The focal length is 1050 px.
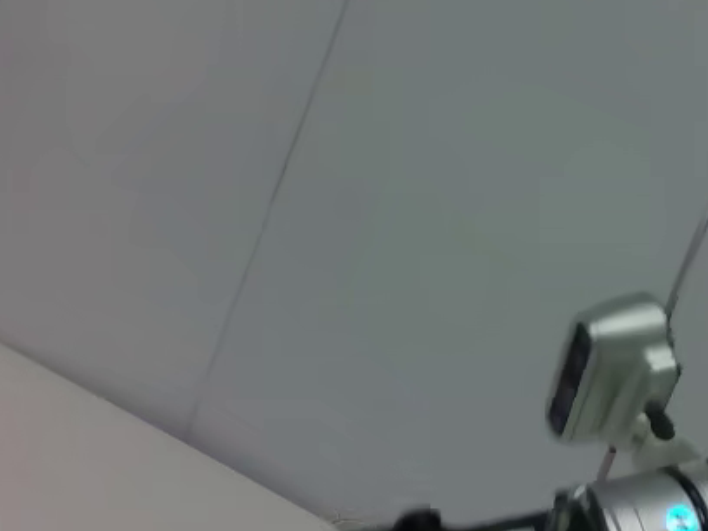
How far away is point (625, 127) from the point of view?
32.52 inches

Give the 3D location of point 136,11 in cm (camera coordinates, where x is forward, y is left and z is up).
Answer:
(102.1, 20.5, 24.1)

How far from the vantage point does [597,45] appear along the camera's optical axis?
83.9 centimetres

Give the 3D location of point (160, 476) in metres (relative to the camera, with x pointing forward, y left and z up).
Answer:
(0.864, 0.155, -0.170)

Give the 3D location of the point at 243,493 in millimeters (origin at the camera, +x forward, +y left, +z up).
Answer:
(892, 91, -191)

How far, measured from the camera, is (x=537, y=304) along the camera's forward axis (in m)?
0.846

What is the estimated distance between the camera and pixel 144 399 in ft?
3.254

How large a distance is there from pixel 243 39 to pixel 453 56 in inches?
8.06

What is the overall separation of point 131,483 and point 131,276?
9.55 inches

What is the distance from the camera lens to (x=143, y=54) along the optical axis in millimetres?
1015

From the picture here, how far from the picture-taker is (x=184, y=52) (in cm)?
99.8

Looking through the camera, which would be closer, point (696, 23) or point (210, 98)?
point (696, 23)

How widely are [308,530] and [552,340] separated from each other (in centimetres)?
25.0

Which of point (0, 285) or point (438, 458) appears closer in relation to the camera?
point (438, 458)

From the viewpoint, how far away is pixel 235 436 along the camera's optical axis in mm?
952

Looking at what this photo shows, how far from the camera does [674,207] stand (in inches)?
31.76

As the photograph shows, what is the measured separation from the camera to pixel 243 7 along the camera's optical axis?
975mm

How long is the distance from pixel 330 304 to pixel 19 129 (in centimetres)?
37.7

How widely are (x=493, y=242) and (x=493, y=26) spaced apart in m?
0.180

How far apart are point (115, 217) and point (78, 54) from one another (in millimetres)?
165
